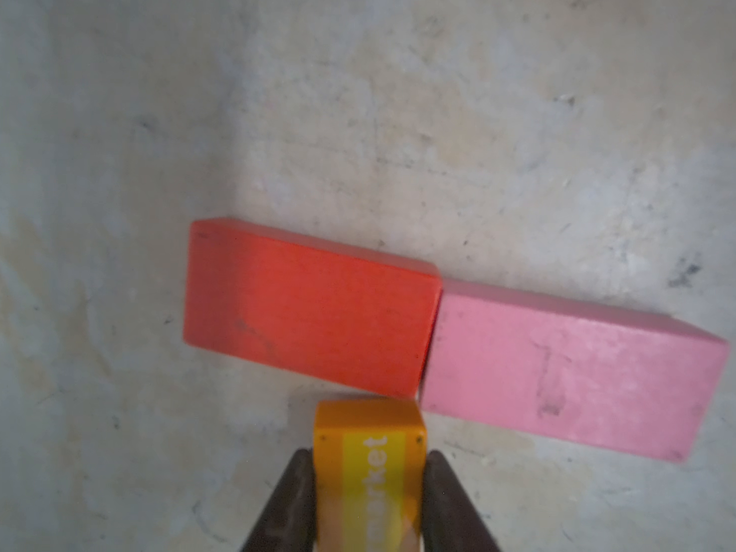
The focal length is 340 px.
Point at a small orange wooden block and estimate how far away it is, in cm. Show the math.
Position in the image: (368, 434)
Opposite edges: (316, 474), (422, 474)
Apparent span = 422 - 316 = 106 px
Actual span ≈ 2.5 cm
Depth = focal length · actual span / apparent span = 340 · 2.5 / 106 = 8.0 cm
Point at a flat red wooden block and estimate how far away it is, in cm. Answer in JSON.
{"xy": [308, 309], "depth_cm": 7.6}
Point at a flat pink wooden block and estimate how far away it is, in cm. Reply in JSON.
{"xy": [569, 372], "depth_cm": 7.3}
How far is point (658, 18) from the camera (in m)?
0.070
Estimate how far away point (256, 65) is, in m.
0.080
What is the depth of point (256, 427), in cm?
10.0
